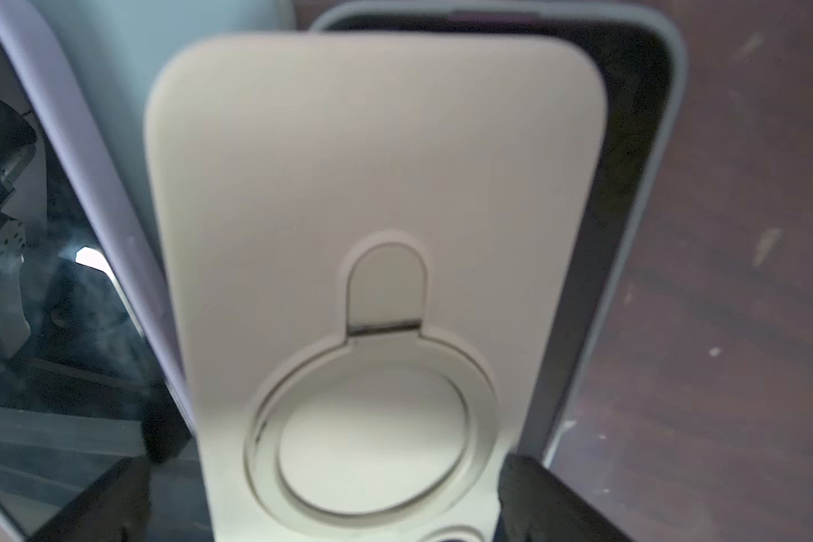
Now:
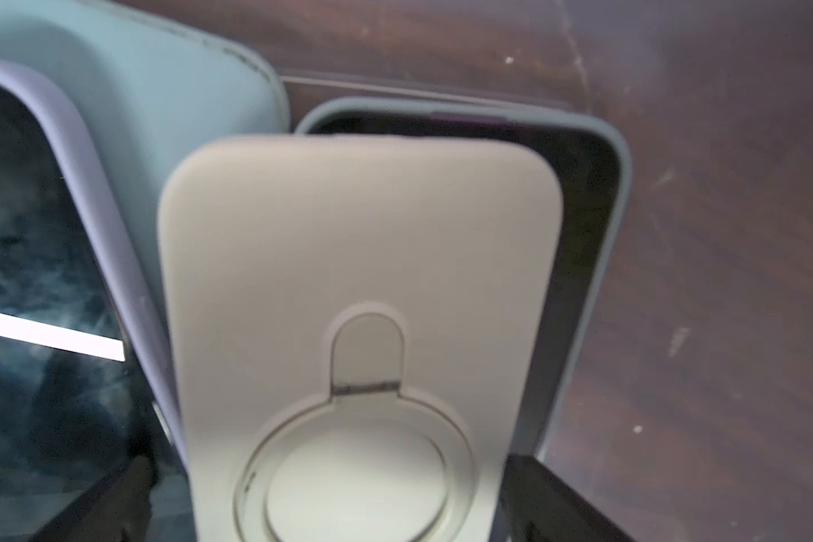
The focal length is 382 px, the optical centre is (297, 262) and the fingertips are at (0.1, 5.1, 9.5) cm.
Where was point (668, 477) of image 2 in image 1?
[749, 398]
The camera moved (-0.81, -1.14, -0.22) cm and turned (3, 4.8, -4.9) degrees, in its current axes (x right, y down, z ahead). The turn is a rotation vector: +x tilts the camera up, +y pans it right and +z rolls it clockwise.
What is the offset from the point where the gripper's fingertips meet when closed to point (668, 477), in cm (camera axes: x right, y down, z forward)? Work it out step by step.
In image 1: (749, 398)
Lens distortion: small, but non-square pixels can throw off triangulation
Depth by eye ≈ 12.4 cm
Right of the camera ≈ 12.1 cm
Down from the camera ≈ 6.5 cm
Offset = (right, down, depth) − fingertips = (12.1, 6.5, 12.4) − (0.1, 5.1, 9.5) = (12.0, 1.4, 2.9) cm
If I closed now, would that point be between the fingertips? no
